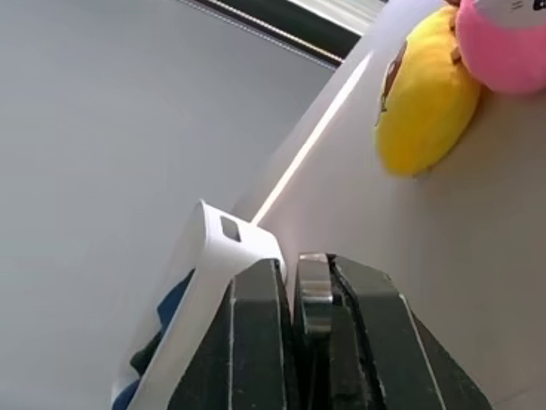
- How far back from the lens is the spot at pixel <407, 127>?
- About 14.7 in
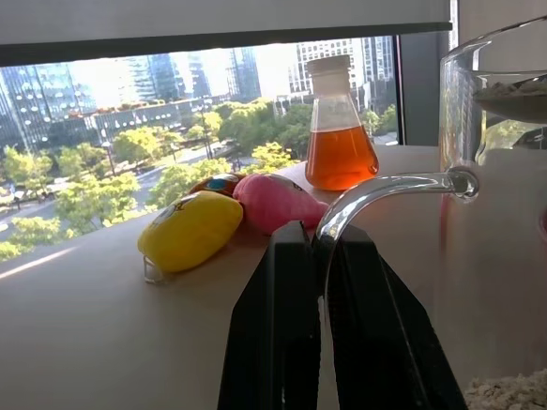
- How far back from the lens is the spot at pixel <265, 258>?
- About 3.1 in
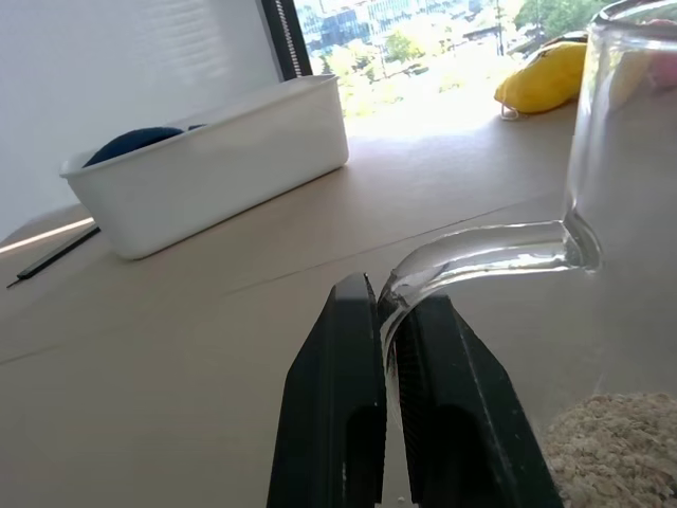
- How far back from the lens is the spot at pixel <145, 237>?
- About 13.8 in
